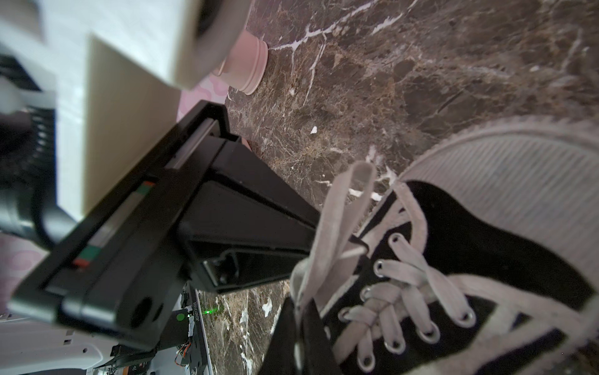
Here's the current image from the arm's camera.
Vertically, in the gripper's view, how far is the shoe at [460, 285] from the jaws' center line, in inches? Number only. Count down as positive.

-0.6

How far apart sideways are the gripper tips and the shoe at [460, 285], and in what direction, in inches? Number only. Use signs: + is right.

2.7

